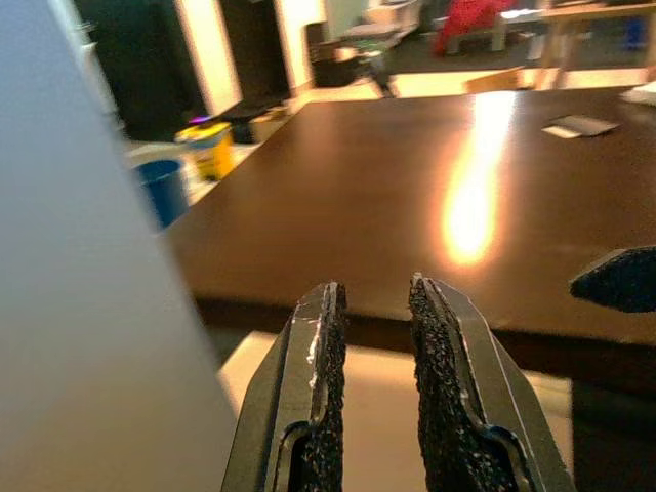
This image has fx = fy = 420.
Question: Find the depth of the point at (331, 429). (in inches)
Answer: 2.7 in

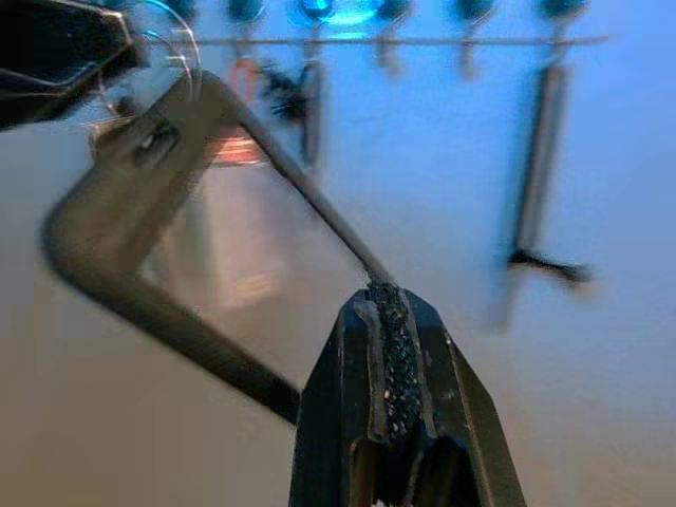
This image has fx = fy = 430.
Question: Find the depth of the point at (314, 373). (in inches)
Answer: 3.2 in

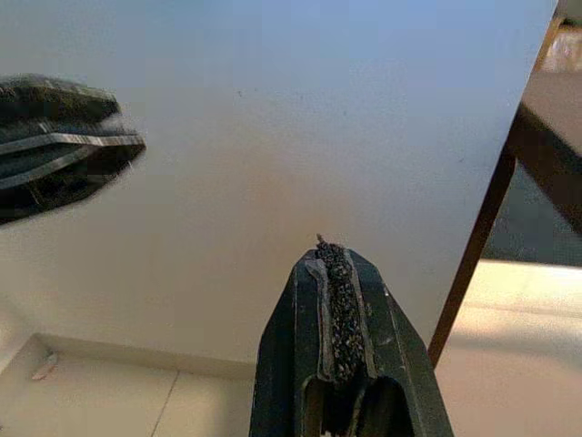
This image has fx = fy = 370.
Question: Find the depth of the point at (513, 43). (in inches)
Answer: 14.0 in

